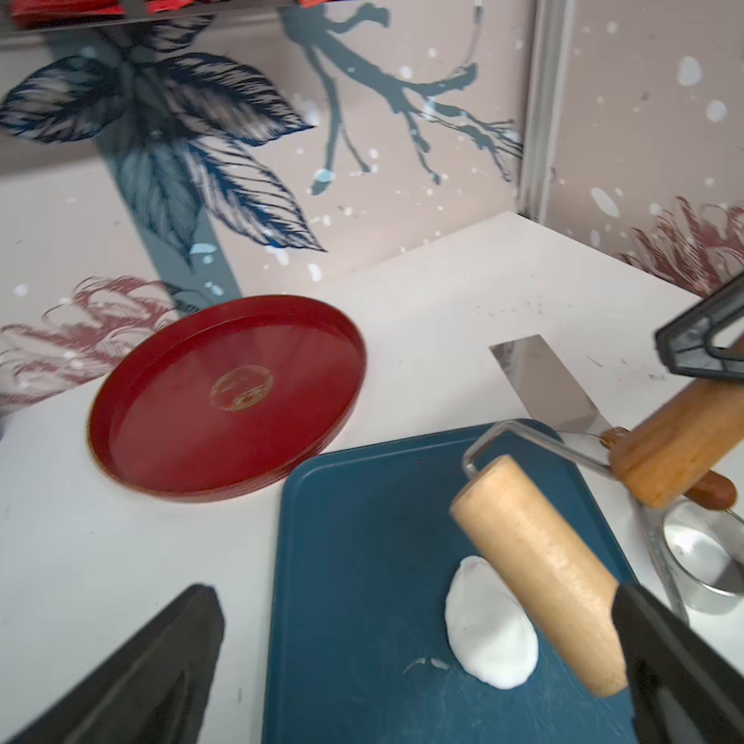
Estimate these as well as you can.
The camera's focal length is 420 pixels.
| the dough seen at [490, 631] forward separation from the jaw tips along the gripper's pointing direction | 11.4cm |
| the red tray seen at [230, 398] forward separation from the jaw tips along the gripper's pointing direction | 35.2cm |
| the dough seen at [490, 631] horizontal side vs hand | right |
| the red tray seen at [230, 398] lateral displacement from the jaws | 21.8cm to the left |
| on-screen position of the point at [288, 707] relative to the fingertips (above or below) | below |
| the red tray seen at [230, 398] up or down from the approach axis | down |
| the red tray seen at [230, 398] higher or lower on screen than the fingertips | higher |
